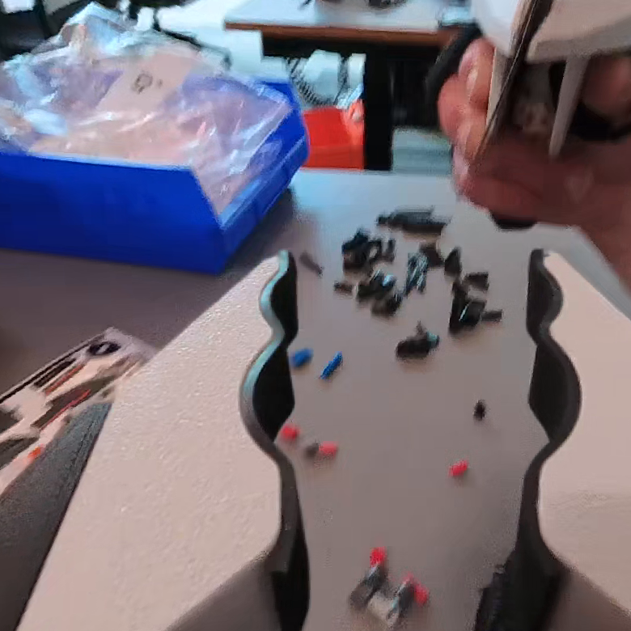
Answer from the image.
[request] Looking at this photo, what's the depth of the surface at x=150, y=244?
[reply] 564mm
[request] How far is the surface at x=150, y=244 to the surface at x=223, y=403?
[reply] 489mm
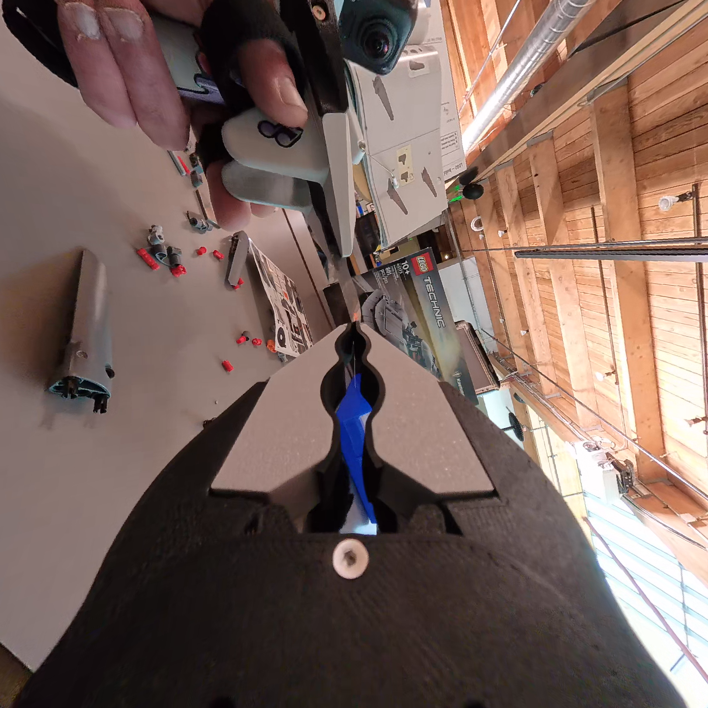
[request] Looking at this photo, what's the depth of the surface at x=577, y=184?
[reply] 3716mm
[request] How far is the surface at x=701, y=397 to the surface at x=577, y=184?
[reply] 2746mm
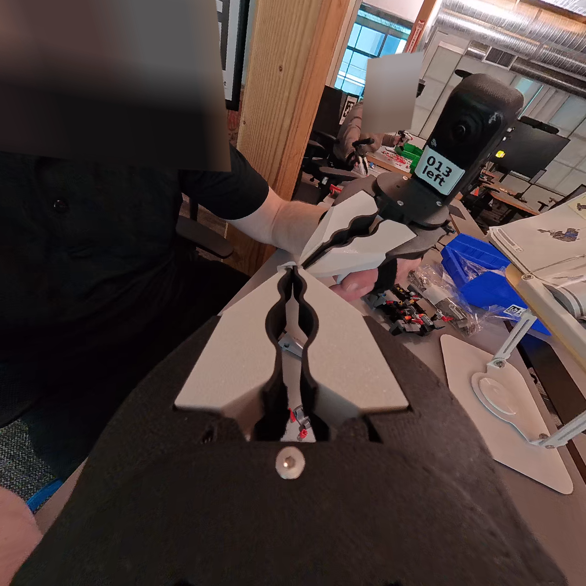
[request] Looking at this photo, what's the depth of the surface at x=457, y=505?
[reply] 44mm
[request] How far is the surface at x=529, y=63 to the surface at x=457, y=505?
[reply] 8093mm
